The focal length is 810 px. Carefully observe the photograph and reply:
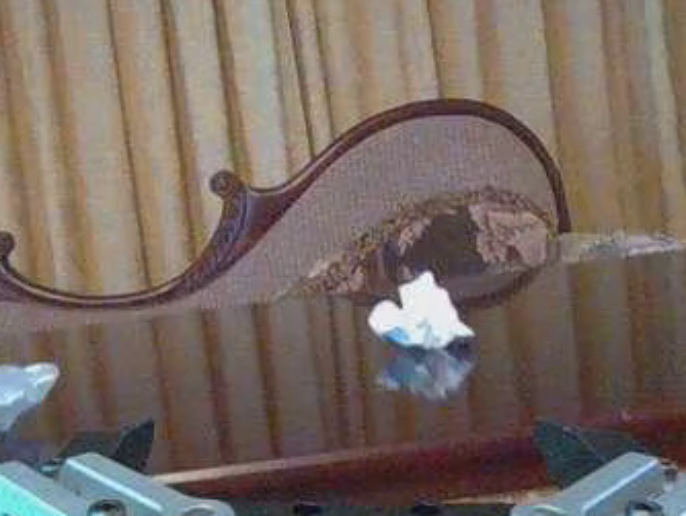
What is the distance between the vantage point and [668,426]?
13.36 inches

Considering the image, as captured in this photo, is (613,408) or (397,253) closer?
(613,408)

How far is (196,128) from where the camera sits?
2414 millimetres

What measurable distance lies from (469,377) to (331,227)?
149.0cm

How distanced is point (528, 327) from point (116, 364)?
0.27 metres

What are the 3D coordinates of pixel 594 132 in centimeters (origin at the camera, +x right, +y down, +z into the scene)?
(78.7, -39.3, 254.9)

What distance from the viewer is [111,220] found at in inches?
95.96

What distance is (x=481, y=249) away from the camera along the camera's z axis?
167.7cm

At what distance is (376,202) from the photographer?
189.7 cm

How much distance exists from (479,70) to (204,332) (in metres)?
2.08

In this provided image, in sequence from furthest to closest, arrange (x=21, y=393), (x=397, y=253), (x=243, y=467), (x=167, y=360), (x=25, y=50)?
(x=25, y=50) > (x=397, y=253) > (x=167, y=360) > (x=21, y=393) > (x=243, y=467)

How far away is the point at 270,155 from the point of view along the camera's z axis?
2424mm

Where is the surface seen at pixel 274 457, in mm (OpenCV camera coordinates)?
(-29, 83, 337)

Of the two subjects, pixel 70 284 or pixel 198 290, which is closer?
pixel 198 290

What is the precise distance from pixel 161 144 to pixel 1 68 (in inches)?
20.93

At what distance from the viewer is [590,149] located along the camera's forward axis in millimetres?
2553

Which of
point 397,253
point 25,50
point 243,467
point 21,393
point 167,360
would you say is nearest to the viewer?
point 243,467

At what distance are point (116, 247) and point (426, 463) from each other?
223.9cm

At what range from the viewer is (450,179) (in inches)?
74.92

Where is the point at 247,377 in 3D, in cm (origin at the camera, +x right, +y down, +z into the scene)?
(-5.5, 6.8, 46.1)

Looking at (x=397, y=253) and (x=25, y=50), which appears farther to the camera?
(x=25, y=50)

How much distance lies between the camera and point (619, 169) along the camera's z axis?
257.5cm

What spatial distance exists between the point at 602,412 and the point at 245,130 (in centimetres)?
216.6
